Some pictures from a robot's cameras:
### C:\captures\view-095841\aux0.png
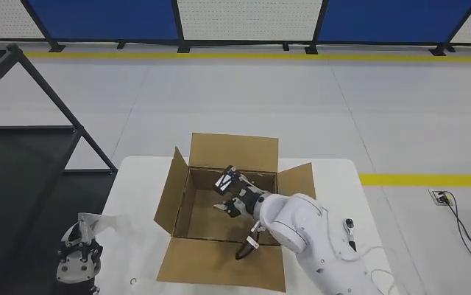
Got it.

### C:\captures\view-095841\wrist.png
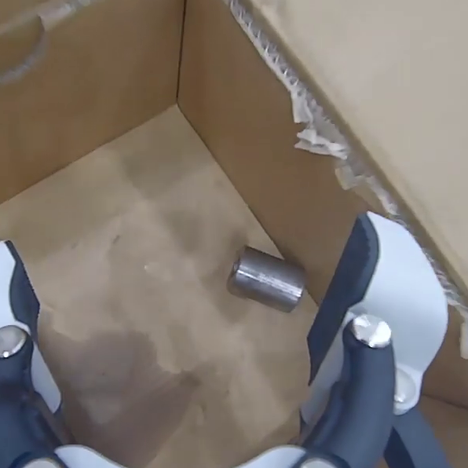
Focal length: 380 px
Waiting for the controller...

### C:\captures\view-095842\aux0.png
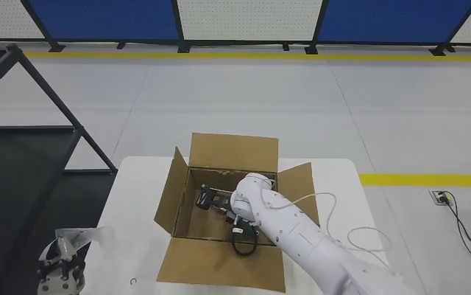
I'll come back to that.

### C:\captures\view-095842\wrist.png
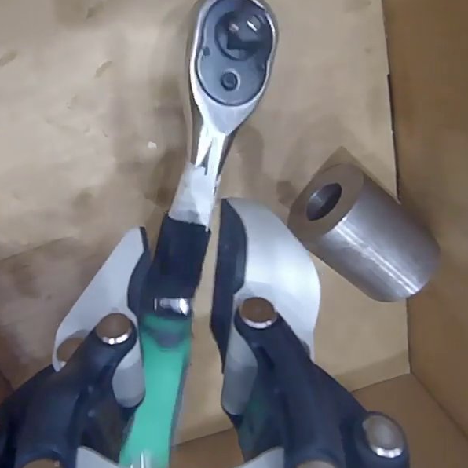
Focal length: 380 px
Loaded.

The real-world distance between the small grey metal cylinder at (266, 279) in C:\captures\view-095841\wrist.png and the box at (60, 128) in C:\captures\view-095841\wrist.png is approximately 18.8 centimetres.
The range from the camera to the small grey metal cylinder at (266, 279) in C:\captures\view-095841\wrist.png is 28.5 centimetres.
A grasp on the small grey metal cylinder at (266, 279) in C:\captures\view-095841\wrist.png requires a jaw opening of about 3.7 centimetres.
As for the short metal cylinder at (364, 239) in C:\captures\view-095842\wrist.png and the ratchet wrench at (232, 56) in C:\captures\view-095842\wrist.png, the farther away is the short metal cylinder.
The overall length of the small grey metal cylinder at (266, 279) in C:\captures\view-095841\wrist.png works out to 5.8 centimetres.
